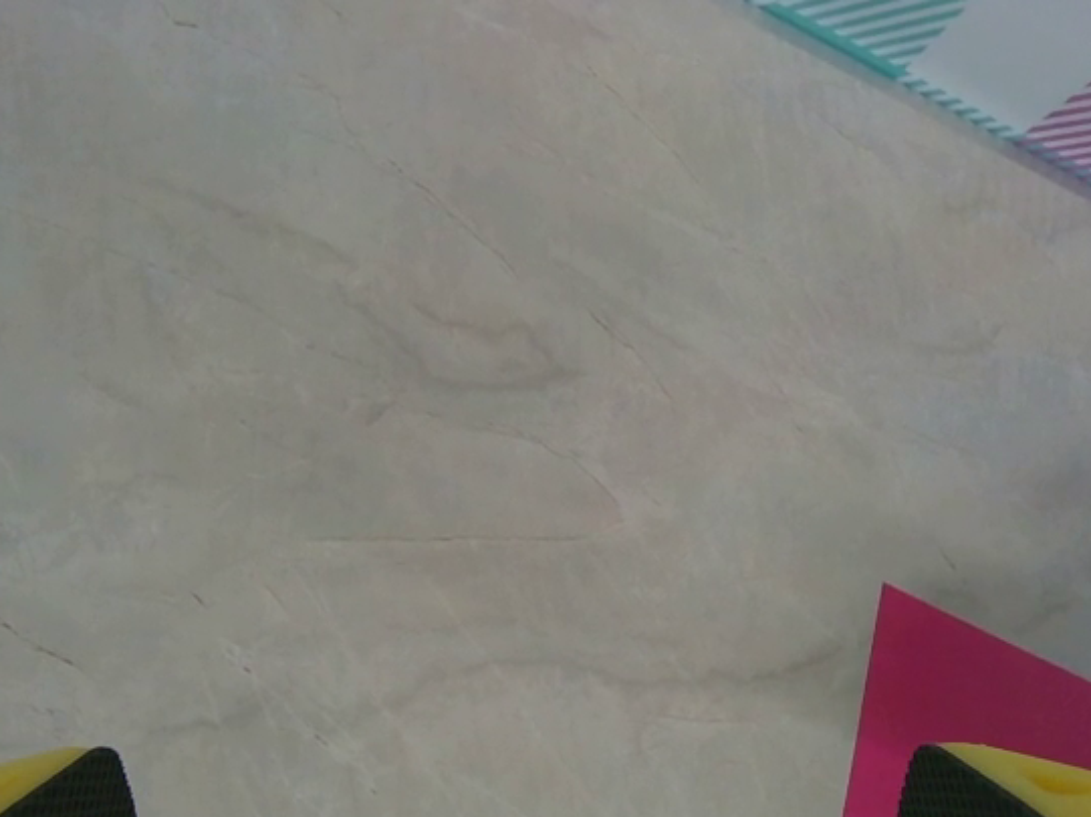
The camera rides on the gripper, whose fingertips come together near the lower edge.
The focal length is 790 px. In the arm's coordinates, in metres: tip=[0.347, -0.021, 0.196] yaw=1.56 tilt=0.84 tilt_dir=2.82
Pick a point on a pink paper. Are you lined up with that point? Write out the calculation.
Pink paper: at (946, 684)
Where the gripper would land if it went straight down: (330, 772)
Offset right in the picture ≈ 0.254 m
Offset up in the picture ≈ 0.033 m
Picture right, in the arm's axes = (cos(yaw), sin(yaw)) = (cos(1.56), sin(1.56)) = (0.011, 1.000)
Picture up, in the arm's axes = (-sin(yaw), cos(yaw)) = (-1.000, 0.011)
Move = offset right × picture right + offset up × picture up = 0.254 × (0.011, 1.000) + 0.033 × (-1.000, 0.011) = (-0.030, 0.254) m
New position = tip + move = (0.347, -0.021) + (-0.030, 0.254) = (0.317, 0.233) m
Distance to move = √((-0.030)² + 0.254²) = 0.256 m
Lined up (within 0.02 m)? 0.256 ≥ 0.02, so no
